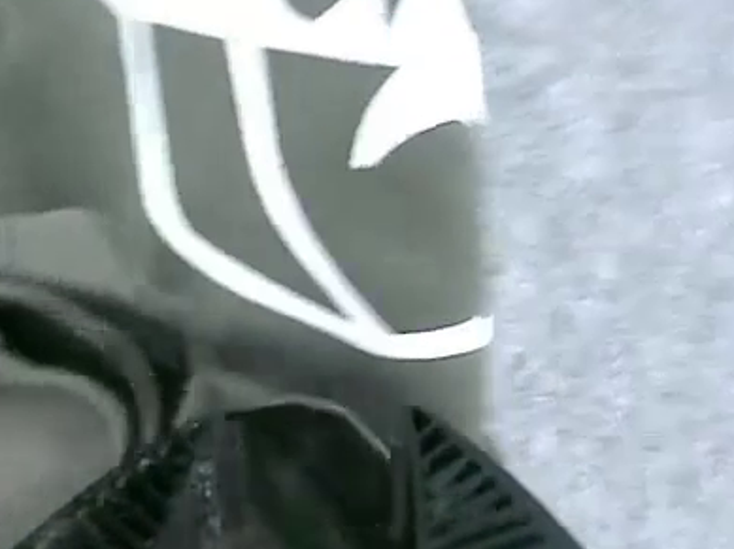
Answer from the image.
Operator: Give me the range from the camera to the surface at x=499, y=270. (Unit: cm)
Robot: 19.7
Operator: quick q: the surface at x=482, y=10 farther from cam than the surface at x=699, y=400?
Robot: no
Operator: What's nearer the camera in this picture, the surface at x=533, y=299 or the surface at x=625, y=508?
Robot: surface at x=533, y=299
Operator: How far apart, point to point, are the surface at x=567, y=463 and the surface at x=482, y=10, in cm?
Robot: 12.0
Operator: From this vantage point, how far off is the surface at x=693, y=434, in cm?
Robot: 25.5
